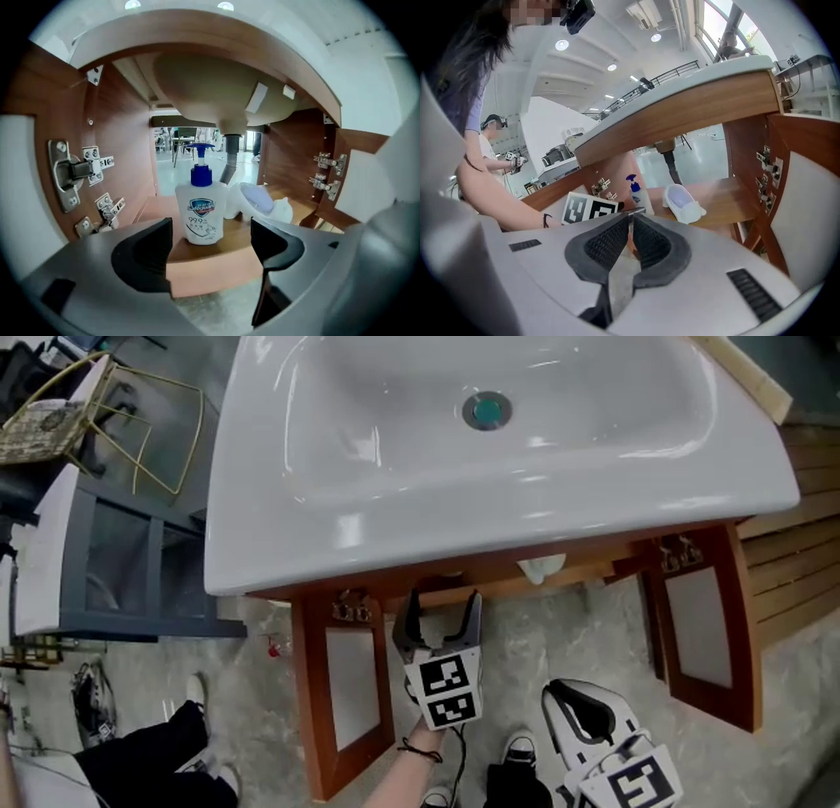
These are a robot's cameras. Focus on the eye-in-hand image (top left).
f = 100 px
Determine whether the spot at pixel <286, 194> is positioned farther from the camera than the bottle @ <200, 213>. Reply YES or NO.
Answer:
YES
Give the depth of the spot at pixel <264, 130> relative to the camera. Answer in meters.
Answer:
0.482 m
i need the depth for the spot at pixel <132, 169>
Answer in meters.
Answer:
0.201 m
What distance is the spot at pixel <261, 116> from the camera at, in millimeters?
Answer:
210 mm
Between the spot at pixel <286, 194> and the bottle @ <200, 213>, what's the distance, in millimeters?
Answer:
361 mm
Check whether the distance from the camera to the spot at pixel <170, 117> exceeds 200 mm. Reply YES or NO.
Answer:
YES
